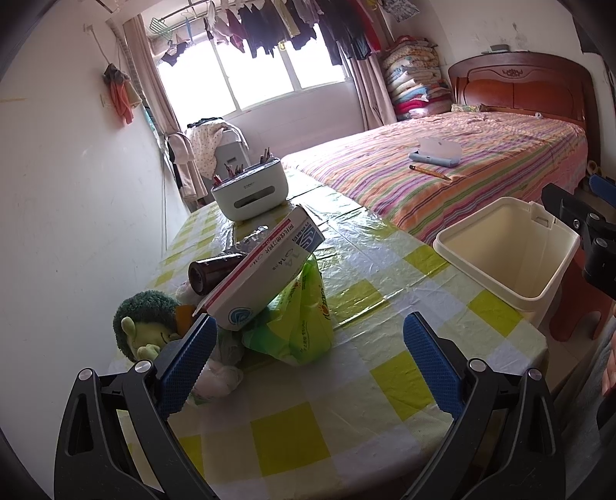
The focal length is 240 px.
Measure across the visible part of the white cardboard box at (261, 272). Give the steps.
Actual span ~ 4.5 cm
Edges: (245, 256), (281, 291)
Span in the image = sqrt((281 - 245)**2 + (291 - 256)**2) = 50 px
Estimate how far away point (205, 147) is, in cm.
187.8
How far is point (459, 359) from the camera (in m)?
0.07
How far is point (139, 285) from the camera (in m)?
0.75
